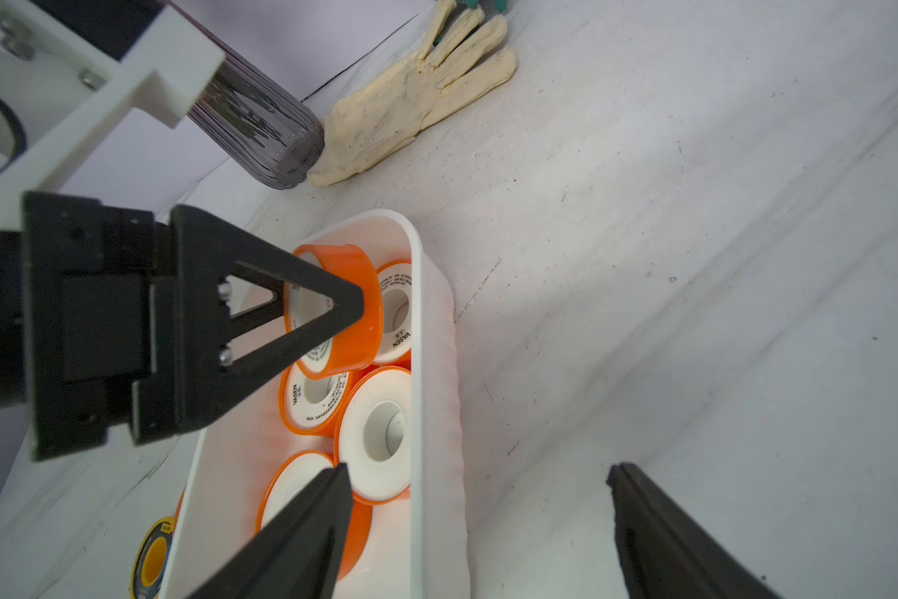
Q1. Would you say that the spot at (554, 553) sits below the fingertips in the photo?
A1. Yes.

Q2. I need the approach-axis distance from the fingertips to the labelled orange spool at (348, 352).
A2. Approx. 0.082 metres.

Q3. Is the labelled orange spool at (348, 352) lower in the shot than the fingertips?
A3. No.

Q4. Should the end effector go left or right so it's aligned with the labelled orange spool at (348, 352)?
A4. Hmm, left.

